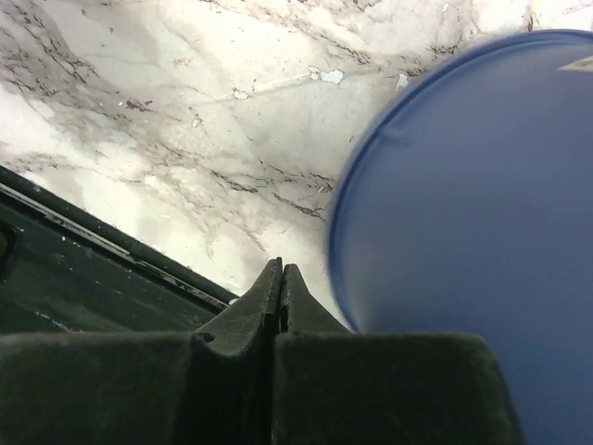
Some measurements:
[request] Pick the nearer of the spot at pixel 335,311 and the spot at pixel 272,29.
[reply] The spot at pixel 272,29.
[request] the depth at the spot at pixel 387,31 (centimetres)?
[reply] 20.3 cm.
[request] Who's closer to the camera, the spot at pixel 381,412 or the spot at pixel 18,118?
[reply] The spot at pixel 381,412.
[request] What's the camera's distance to the spot at pixel 400,71 (centimetres)?
[reply] 21.2 cm.
[request] Report the depth value at the spot at pixel 327,175. [centimetres]
[reply] 23.1 cm.
[request] Say how far the spot at pixel 335,311 is from the spot at pixel 400,71. [centimetres]
[reply] 16.6 cm.
